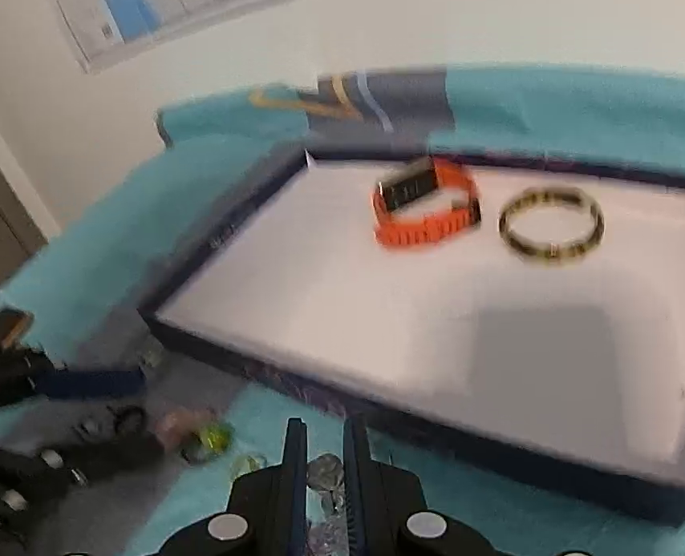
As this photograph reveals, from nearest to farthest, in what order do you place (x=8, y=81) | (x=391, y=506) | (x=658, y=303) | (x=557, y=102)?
(x=391, y=506) < (x=658, y=303) < (x=557, y=102) < (x=8, y=81)

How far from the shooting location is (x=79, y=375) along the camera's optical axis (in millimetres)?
228

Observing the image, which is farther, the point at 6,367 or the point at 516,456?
the point at 6,367

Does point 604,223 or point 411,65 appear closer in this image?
point 604,223

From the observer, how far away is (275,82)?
51.9 cm

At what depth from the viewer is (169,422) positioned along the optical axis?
0.24 meters

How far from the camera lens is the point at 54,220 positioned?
4.350ft

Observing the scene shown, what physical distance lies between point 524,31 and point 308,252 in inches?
9.80

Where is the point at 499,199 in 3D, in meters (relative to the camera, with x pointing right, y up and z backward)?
(0.099, 0.050, -0.298)

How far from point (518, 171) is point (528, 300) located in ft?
0.33

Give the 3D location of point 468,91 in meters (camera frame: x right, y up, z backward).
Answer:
(0.106, 0.157, -0.383)

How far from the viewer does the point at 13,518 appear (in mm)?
133

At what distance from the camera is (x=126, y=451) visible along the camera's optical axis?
183mm

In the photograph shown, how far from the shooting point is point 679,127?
0.29 m

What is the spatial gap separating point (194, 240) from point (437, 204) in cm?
19.7

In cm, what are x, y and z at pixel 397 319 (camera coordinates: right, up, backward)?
(2.8, -2.1, -25.0)

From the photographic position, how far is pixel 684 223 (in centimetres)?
23.3

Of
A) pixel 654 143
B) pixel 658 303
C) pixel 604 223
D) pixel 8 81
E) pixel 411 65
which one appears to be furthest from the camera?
pixel 8 81

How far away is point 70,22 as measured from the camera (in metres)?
0.63

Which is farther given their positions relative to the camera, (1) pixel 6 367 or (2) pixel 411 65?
(2) pixel 411 65

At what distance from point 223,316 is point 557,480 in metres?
0.22

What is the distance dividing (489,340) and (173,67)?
0.57m

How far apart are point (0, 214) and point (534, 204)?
146.8 cm
